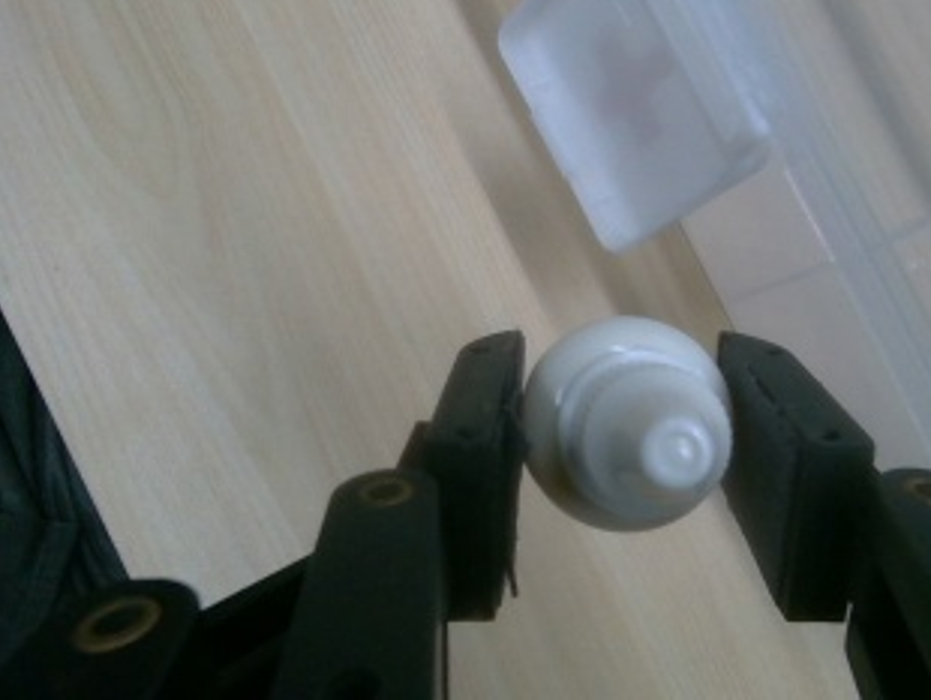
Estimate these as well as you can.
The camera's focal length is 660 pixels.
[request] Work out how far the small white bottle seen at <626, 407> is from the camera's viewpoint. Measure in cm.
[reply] ~8 centimetres
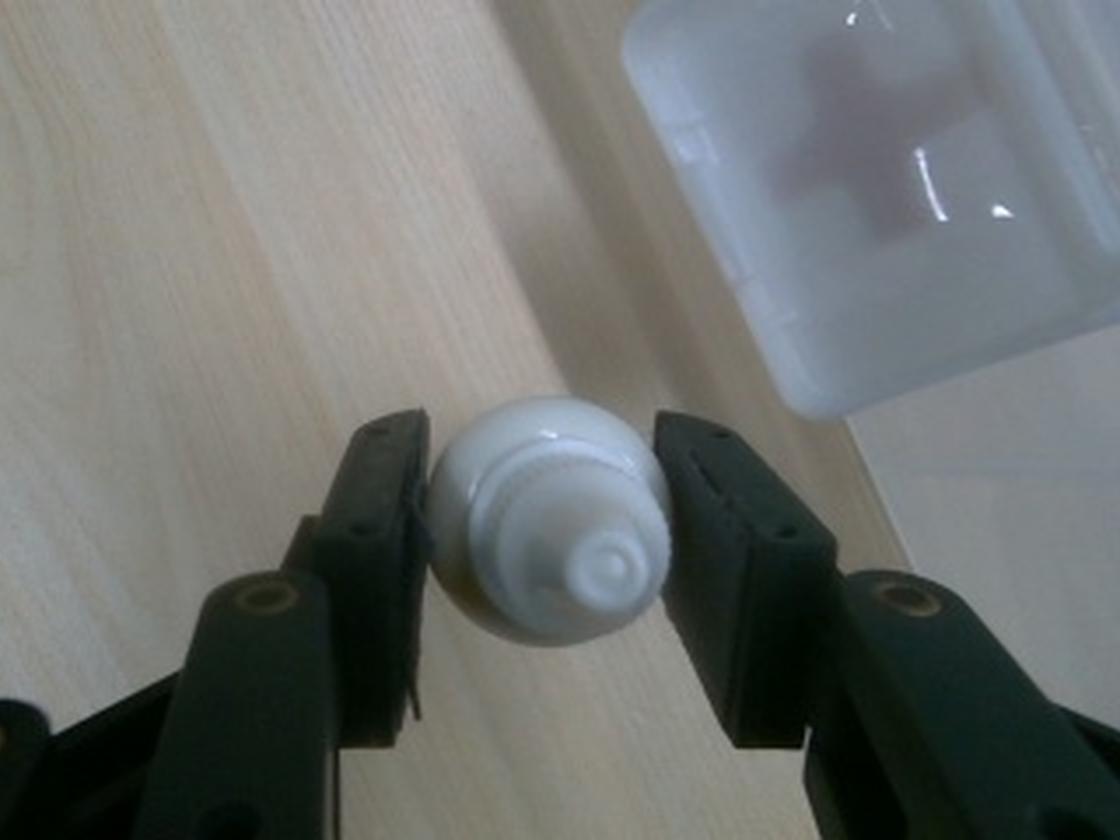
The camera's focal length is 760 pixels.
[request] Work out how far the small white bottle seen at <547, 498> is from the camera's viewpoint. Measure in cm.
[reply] ~8 centimetres
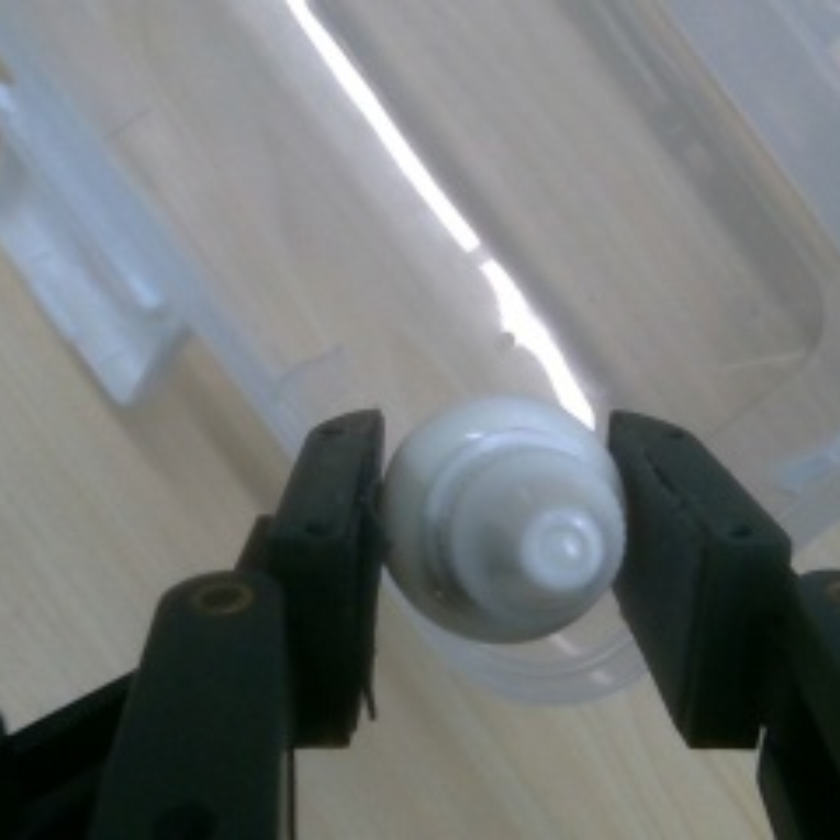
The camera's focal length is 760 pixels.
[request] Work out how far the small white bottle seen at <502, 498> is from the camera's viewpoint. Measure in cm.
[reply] ~8 centimetres
